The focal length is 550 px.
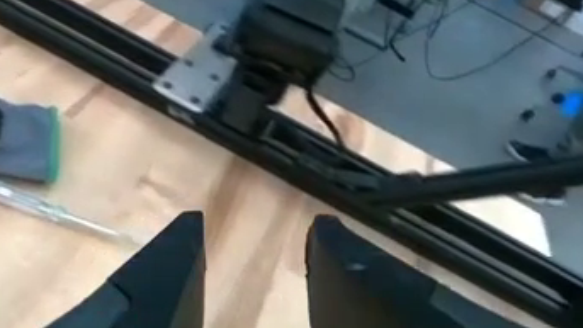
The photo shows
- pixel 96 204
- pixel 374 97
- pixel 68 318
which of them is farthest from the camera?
pixel 374 97

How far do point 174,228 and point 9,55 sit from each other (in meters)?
0.473

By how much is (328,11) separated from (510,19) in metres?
4.871

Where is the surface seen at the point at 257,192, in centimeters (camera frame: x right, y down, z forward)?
(-3.3, 2.6, 50.1)

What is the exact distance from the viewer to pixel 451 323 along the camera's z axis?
0.221 ft

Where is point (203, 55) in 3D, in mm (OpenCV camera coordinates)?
(-96, -117, 583)

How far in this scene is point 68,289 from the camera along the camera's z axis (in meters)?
0.342

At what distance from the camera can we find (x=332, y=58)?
0.463 metres

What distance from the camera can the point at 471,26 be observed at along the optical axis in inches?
176.87

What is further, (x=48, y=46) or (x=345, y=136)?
(x=345, y=136)

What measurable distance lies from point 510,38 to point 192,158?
4.689 meters

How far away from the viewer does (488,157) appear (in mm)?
2967

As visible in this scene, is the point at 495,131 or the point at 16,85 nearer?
the point at 16,85

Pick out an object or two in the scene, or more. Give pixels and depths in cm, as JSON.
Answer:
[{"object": "thin screwdriver", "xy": [50, 208], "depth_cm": 37.7}]

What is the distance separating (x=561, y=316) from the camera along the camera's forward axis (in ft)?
1.800

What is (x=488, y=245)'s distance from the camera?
0.568m

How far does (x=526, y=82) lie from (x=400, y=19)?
1.037m

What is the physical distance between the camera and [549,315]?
54.8 centimetres
